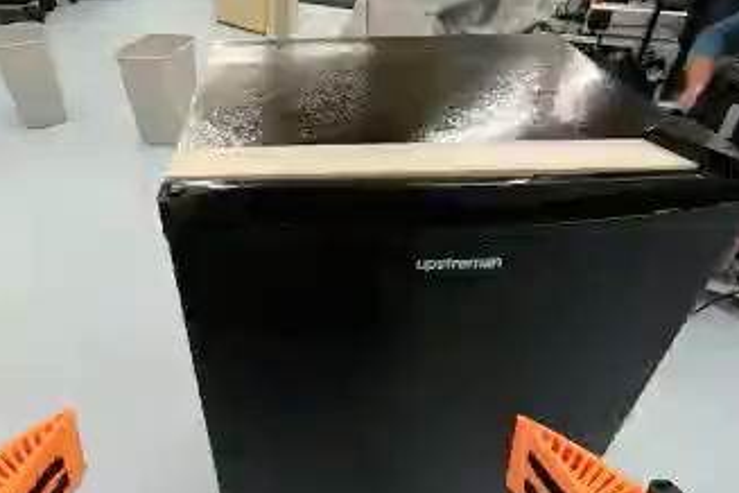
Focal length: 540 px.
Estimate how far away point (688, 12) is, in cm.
209.3
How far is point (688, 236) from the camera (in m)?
0.437
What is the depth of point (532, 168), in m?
0.436
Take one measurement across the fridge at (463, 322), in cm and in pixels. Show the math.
True size ≈ 45.8 cm
Opposite edges: (189, 330), (686, 317)
Size in the image = √((686 - 189)² + (330 - 317)²) = 497 px
